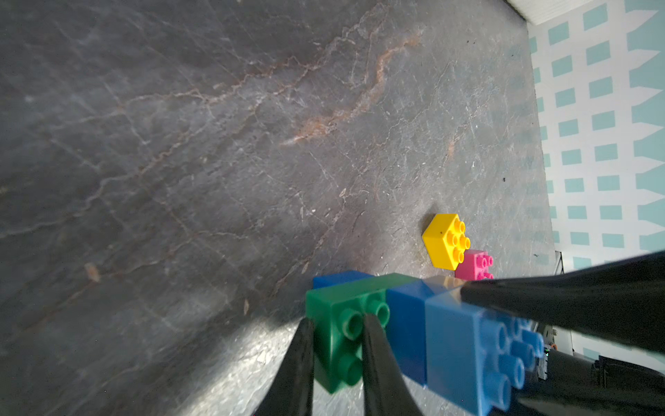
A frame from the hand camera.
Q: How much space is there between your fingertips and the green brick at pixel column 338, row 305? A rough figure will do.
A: Approximately 14 mm.
